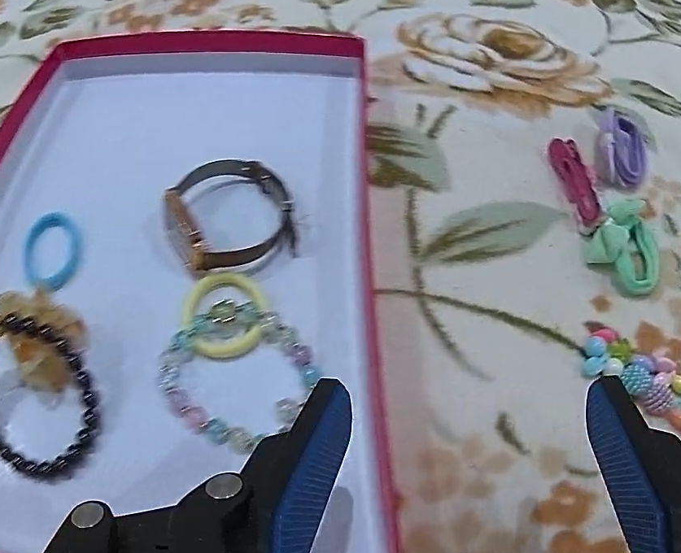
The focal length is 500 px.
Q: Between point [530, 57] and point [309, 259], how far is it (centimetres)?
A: 21.6
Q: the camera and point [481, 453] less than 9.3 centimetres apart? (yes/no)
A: no
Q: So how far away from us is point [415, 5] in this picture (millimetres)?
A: 330
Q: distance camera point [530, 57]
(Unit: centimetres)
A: 30.4
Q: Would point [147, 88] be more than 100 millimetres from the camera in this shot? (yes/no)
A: yes
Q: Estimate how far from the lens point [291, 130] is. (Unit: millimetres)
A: 270
